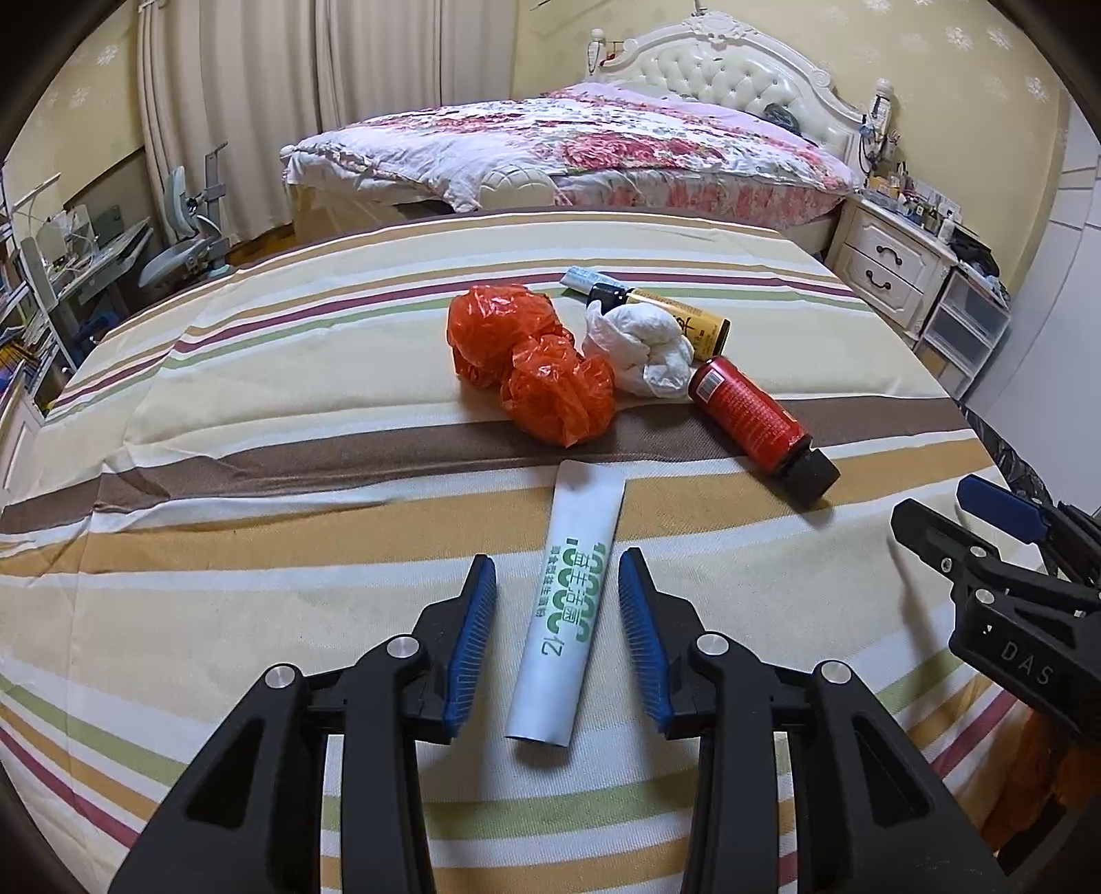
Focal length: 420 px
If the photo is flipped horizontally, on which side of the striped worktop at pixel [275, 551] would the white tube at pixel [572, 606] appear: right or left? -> left
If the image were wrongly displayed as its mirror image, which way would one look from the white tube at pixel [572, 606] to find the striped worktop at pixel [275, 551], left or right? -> right
